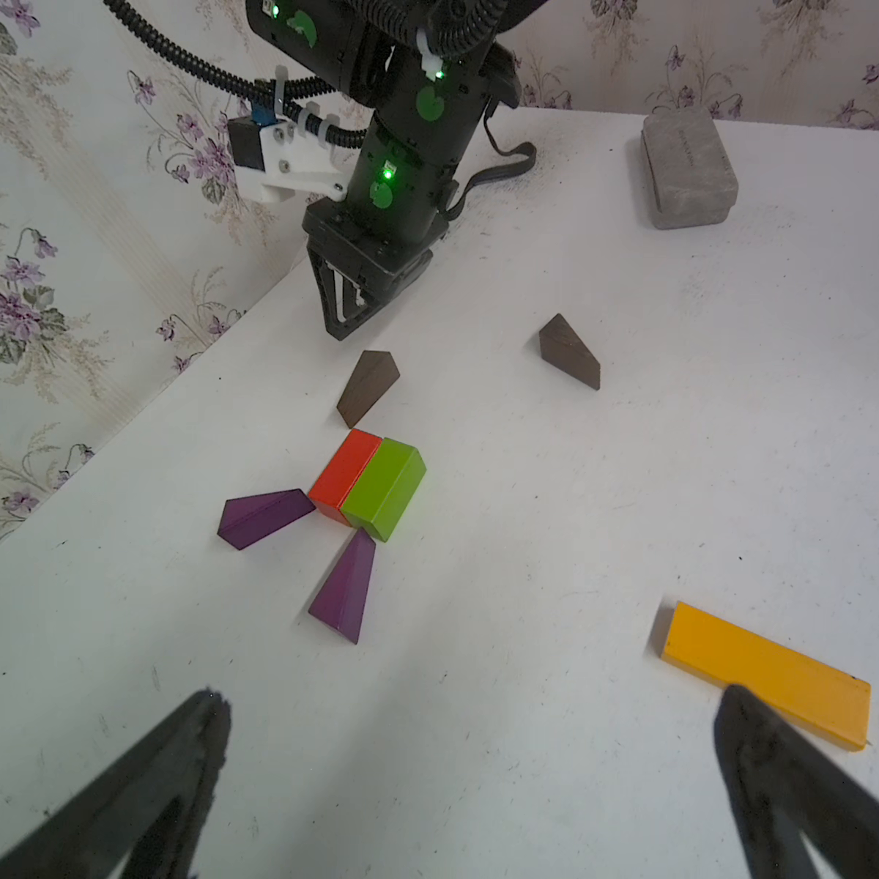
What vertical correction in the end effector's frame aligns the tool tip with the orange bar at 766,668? Down 125 mm.
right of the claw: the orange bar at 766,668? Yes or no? Yes.
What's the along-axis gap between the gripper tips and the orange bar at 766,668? Approximately 110 mm.
